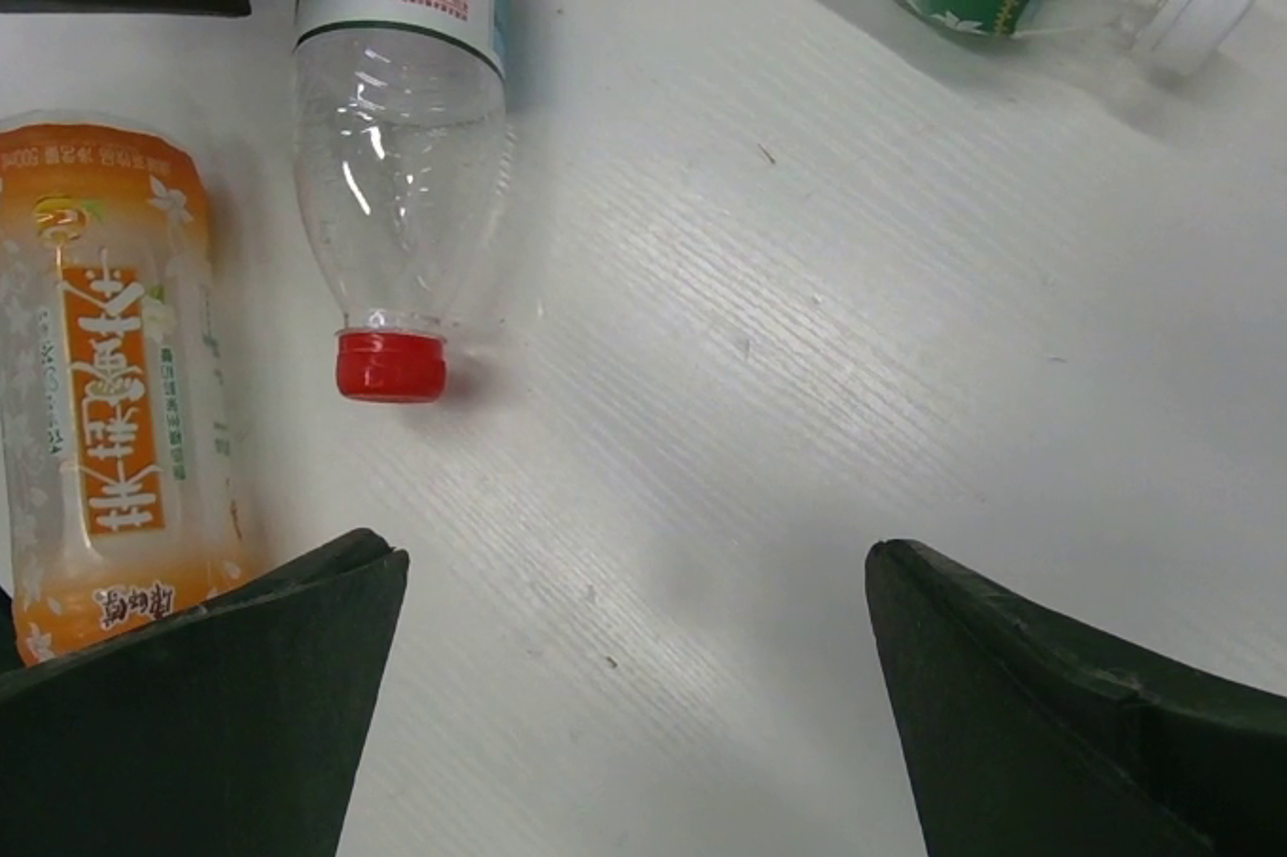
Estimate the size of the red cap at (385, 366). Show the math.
Real size: about 3.1 cm
Edge pixels: (337, 366), (445, 366)
Apparent size = 445 - 337 = 108 px
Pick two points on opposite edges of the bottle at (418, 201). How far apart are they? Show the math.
Real size: about 5.7 cm
Edge pixels: (299, 201), (493, 201)
Apparent size = 493 - 299 = 194 px
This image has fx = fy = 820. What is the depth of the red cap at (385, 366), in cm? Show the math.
Distance = focal length * real size / apparent size = 820 * 3.1 / 108 = 23.5 cm
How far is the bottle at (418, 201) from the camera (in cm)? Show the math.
Distance = focal length * real size / apparent size = 820 * 5.7 / 194 = 24.1 cm
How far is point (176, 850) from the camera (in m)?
0.080
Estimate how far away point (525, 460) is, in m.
0.273
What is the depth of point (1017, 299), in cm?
24.3
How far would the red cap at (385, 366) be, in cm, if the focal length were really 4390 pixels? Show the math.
Distance = focal length * real size / apparent size = 4390 * 3.1 / 108 = 126.0 cm
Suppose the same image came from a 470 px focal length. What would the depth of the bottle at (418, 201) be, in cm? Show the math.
Distance = focal length * real size / apparent size = 470 * 5.7 / 194 = 13.8 cm
